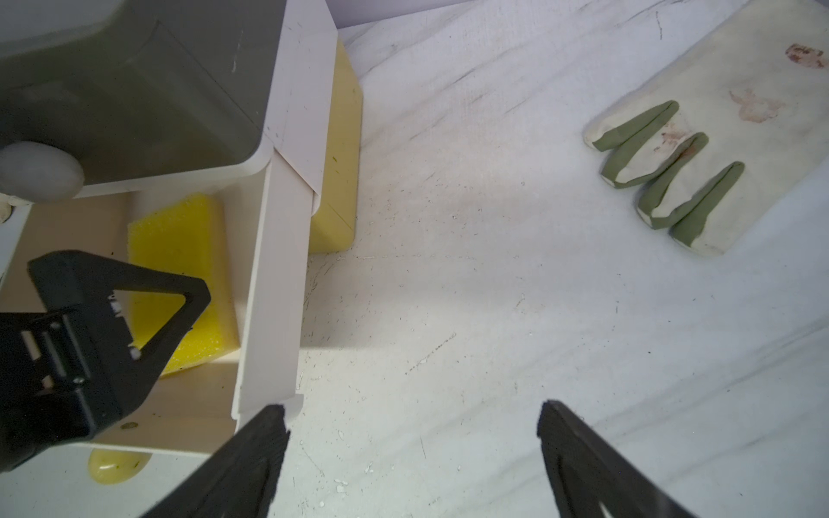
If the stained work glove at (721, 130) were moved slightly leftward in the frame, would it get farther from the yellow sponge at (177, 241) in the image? no
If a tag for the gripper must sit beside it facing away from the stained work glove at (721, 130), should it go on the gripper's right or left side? left
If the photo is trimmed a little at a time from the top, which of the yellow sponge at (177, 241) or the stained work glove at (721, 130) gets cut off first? the stained work glove
